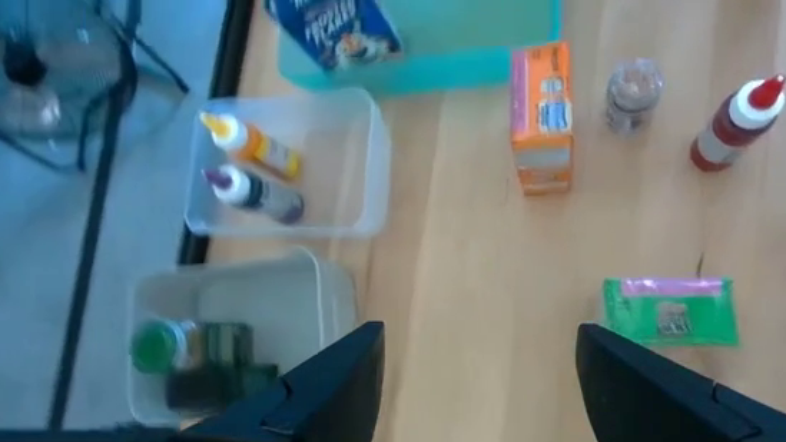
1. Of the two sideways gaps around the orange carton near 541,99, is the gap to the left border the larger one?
yes
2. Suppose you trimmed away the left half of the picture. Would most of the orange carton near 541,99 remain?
yes
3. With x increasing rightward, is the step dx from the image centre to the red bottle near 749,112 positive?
yes
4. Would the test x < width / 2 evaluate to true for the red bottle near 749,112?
no
